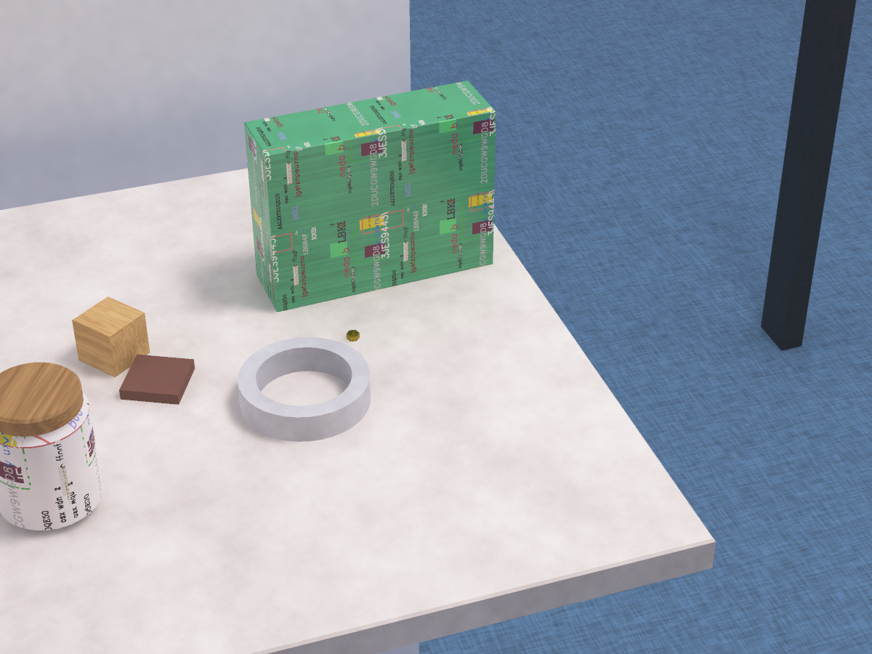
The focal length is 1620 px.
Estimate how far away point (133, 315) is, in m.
1.317
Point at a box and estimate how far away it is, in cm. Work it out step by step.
Location: (371, 193)
Edges: (252, 218), (494, 173)
Apparent size = sqrt((494 - 252)^2 + (218 - 173)^2) = 246 px
True size: about 21.1 cm
Depth = focal length * true size / apparent size = 1620 * 21.1 / 246 = 139.0 cm
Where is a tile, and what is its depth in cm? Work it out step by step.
Location: (157, 379)
Edges: (125, 376), (188, 382)
Apparent size = sqrt((188 - 125)^2 + (382 - 376)^2) = 63 px
True size: about 5.2 cm
Depth = focal length * true size / apparent size = 1620 * 5.2 / 63 = 133.7 cm
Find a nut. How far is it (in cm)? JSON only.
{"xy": [352, 335], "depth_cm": 136.3}
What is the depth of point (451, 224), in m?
1.408
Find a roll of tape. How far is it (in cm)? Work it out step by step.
Location: (304, 416)
Edges: (238, 389), (370, 389)
Apparent size = 370 - 238 = 132 px
True size: about 10.3 cm
Depth = focal length * true size / apparent size = 1620 * 10.3 / 132 = 126.4 cm
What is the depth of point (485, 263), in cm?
144.6
